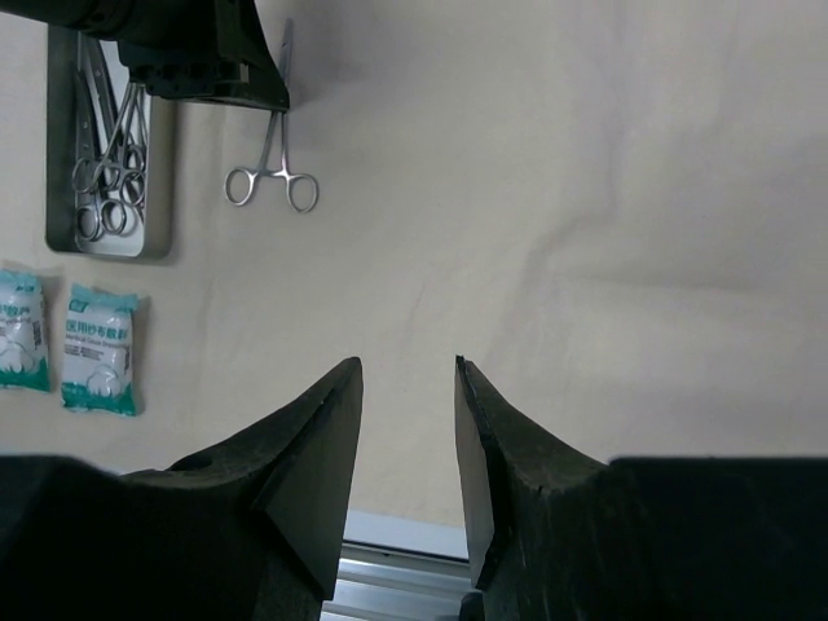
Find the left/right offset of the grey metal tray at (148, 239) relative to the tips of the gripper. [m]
Close to 0.205 meters to the left.

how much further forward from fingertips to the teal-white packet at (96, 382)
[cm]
Still 12.4 centimeters.

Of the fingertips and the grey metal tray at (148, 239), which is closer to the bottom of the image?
The fingertips are closer to the bottom edge than the grey metal tray at (148, 239).

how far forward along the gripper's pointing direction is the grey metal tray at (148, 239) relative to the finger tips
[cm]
The grey metal tray at (148, 239) is 20.1 centimeters ahead.

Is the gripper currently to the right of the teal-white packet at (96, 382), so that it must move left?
Yes

